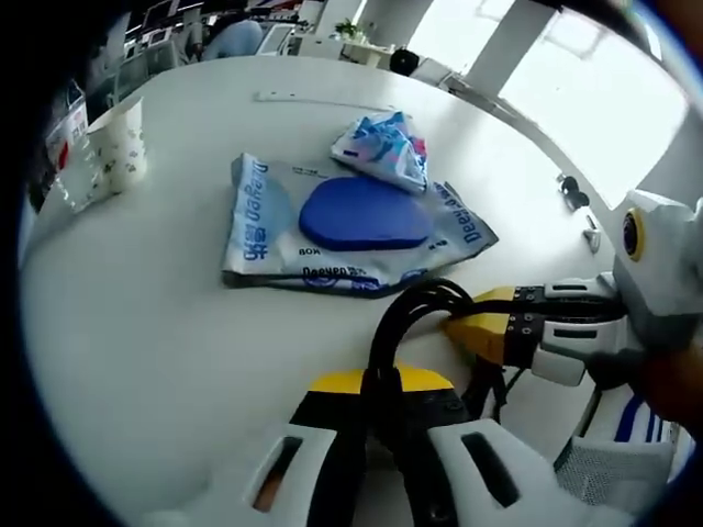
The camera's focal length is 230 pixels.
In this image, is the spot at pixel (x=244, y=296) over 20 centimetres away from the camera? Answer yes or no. no
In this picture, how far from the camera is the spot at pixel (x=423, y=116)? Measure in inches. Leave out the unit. 16.5
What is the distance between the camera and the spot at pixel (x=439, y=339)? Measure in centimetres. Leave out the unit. 15.4
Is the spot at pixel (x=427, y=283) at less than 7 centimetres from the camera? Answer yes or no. no
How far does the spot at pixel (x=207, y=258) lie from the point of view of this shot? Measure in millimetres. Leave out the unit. 126
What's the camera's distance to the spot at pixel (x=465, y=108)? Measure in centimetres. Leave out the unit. 73.5
